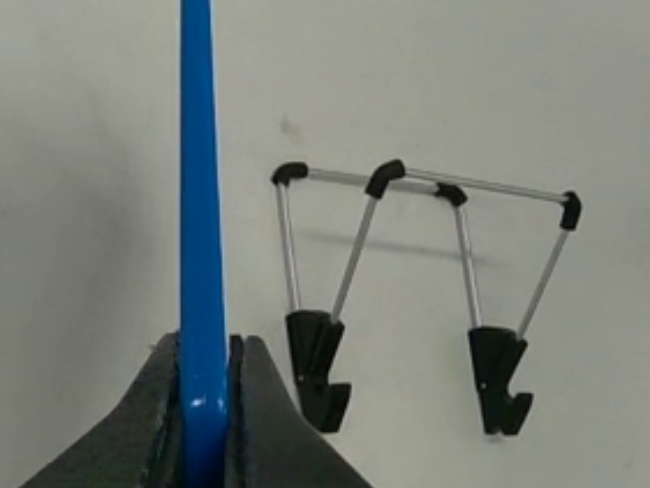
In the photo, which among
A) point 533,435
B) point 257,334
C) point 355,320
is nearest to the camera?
point 257,334

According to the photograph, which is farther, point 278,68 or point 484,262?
point 484,262

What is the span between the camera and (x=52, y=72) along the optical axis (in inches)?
19.86

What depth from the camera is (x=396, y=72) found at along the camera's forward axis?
664 millimetres

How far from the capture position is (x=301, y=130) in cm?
59.8

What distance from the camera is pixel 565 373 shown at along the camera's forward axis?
67.3 cm

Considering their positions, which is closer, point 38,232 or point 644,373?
point 38,232

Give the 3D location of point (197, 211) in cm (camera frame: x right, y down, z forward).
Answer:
(-1.8, -0.5, 13.0)

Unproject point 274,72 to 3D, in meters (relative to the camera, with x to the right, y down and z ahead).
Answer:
(-0.034, -0.112, 0.598)

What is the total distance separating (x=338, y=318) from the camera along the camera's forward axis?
22.29 inches

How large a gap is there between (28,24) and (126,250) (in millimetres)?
141

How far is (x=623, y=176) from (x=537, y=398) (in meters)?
0.236

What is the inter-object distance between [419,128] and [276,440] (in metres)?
0.578

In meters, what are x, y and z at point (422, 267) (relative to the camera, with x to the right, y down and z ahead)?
(0.065, 0.016, 0.623)

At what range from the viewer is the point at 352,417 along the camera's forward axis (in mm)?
554

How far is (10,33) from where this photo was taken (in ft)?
1.629

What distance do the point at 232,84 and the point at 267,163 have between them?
5.5 centimetres

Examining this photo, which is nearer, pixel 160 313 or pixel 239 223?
pixel 160 313

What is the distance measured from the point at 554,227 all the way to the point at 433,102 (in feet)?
0.450

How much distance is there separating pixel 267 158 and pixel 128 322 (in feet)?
0.484

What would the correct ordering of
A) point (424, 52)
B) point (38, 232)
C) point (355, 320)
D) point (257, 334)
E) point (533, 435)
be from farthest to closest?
point (424, 52) → point (533, 435) → point (355, 320) → point (257, 334) → point (38, 232)

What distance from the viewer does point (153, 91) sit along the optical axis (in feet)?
1.773

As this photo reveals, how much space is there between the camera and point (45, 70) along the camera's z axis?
0.502 m
